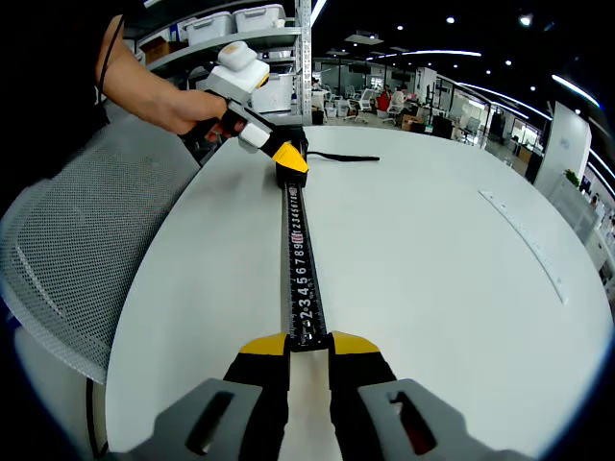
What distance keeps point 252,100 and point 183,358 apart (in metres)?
1.332

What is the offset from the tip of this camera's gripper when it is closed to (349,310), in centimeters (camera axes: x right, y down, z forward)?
(2.6, -0.4, 2.7)

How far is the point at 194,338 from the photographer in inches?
5.08

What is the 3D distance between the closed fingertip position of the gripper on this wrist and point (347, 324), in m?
0.030

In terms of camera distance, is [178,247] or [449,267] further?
[178,247]

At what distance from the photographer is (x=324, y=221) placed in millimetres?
235

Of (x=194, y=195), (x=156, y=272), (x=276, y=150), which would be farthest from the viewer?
(x=194, y=195)

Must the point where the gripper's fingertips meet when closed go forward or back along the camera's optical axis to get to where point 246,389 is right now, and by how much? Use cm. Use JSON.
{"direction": "back", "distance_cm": 7.3}

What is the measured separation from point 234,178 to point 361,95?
213.96 inches

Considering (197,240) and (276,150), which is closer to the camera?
(197,240)

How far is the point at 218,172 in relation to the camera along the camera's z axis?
355 millimetres

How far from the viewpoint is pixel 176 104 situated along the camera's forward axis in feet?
0.535

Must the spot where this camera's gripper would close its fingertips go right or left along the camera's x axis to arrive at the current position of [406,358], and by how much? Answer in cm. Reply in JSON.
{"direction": "right", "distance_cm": 6.6}

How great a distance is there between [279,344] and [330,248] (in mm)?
126

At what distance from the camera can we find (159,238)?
0.216 meters

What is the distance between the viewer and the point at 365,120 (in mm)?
3832

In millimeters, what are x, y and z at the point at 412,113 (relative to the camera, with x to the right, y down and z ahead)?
(2338, -2864, 3623)

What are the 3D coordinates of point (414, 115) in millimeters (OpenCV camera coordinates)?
(2346, -2777, 3571)

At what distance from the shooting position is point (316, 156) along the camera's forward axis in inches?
15.41

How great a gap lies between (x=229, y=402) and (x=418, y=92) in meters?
6.483

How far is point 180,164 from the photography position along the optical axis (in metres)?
0.331

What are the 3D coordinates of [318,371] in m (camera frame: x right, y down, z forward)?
(0.005, 0.091, 0.117)

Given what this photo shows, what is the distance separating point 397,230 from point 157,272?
279 mm

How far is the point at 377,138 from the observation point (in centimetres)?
51.6

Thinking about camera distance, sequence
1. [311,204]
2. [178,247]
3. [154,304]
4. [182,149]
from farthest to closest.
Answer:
[182,149], [311,204], [178,247], [154,304]

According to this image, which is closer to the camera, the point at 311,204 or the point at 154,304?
the point at 154,304

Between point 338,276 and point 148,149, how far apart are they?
0.370 metres
